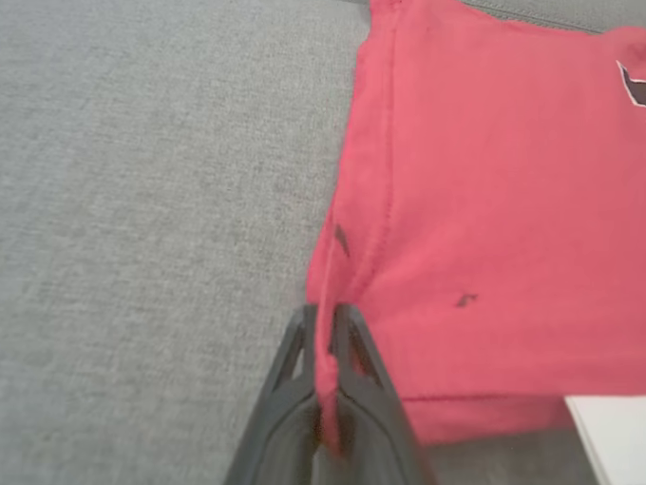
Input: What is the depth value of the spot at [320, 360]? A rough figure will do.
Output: Around 0.08 m
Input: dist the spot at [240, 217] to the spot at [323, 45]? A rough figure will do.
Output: Around 0.13 m
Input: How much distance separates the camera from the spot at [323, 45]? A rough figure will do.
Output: Around 0.23 m
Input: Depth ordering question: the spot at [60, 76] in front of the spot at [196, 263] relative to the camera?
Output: No
